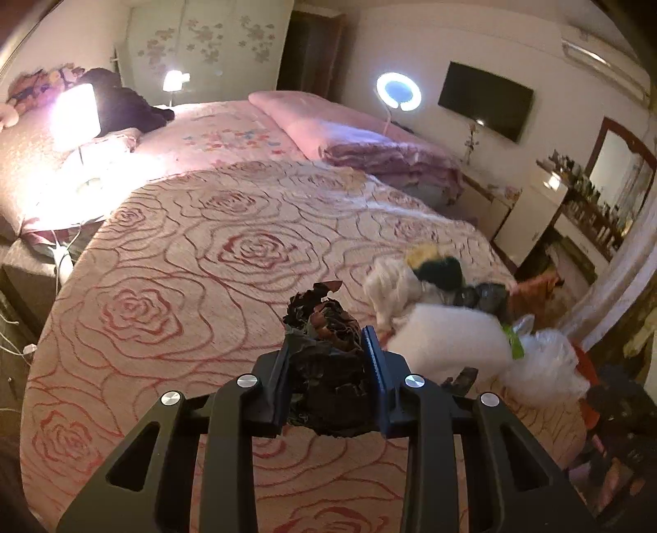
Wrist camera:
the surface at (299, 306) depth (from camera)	120 mm.
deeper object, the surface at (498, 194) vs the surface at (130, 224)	The surface at (498, 194).
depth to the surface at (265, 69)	2611 mm.
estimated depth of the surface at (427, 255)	208 mm.
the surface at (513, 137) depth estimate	1418 mm.
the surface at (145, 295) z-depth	177 mm.
